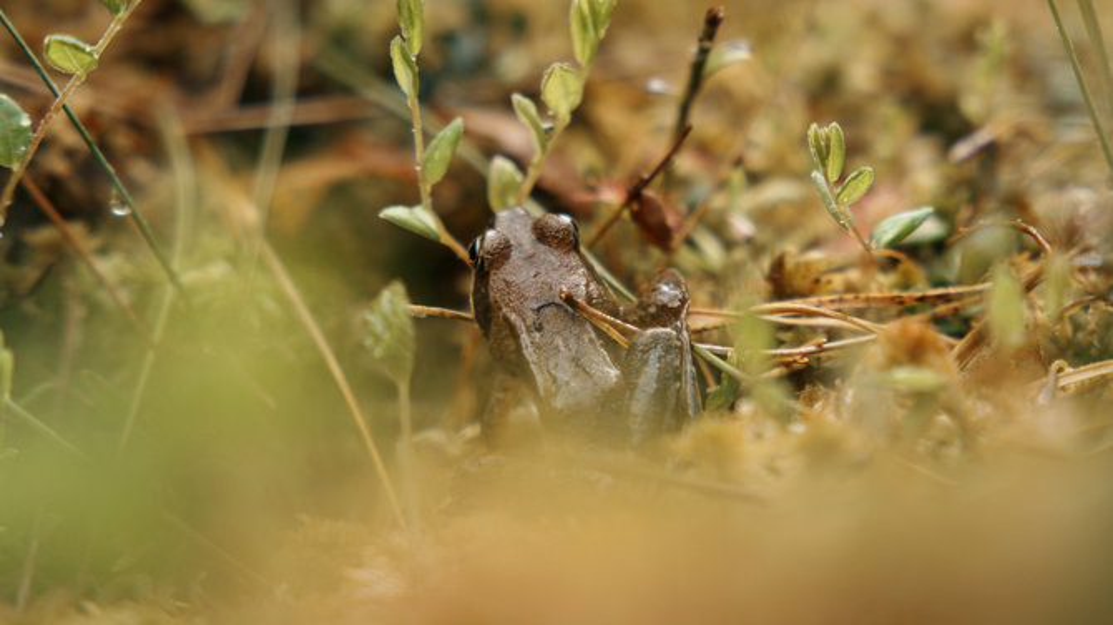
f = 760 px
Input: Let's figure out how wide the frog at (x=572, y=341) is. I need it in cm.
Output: approximately 3.1 centimetres
